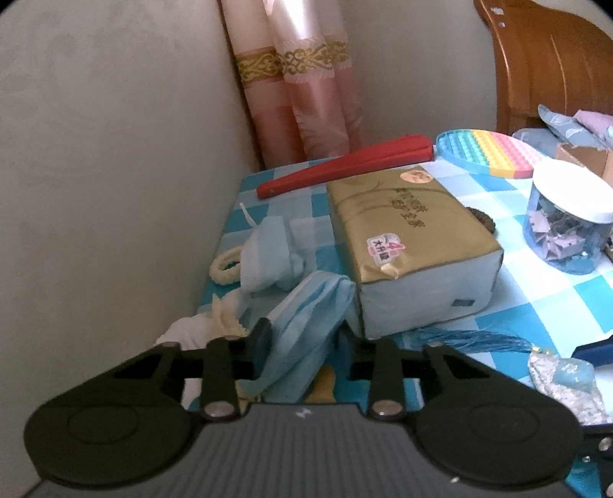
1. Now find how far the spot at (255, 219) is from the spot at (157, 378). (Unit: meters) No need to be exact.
approx. 0.29 meters
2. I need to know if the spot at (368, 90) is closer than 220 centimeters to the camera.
yes
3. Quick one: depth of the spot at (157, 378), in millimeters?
approx. 69 millimeters
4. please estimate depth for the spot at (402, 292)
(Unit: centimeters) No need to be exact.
approx. 15 centimeters
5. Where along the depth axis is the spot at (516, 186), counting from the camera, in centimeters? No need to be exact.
approx. 30 centimeters
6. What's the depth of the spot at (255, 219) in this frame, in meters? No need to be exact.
approx. 0.34 meters
